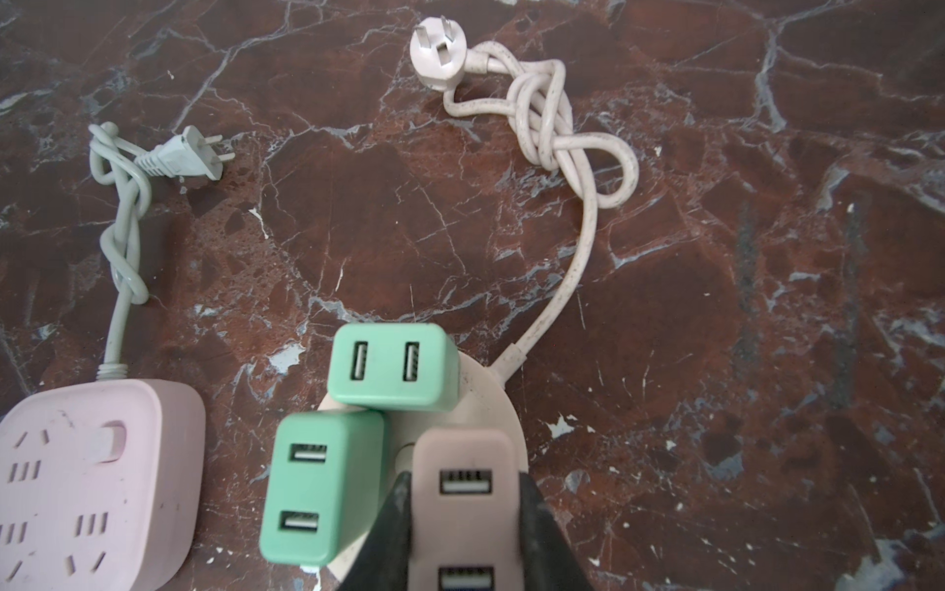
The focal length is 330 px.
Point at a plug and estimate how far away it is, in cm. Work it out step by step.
Position in the image: (185, 156)
Endpoints: (183, 175), (186, 126)
Size in the image = sqrt((186 - 183)^2 + (175 - 126)^2) = 49 px
Real size: about 3.1 cm
Distance = focal length * real size / size in the image = 330 * 3.1 / 49 = 20.9 cm
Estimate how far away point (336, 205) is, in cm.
22.1
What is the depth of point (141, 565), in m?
0.145
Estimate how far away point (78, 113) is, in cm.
27.5
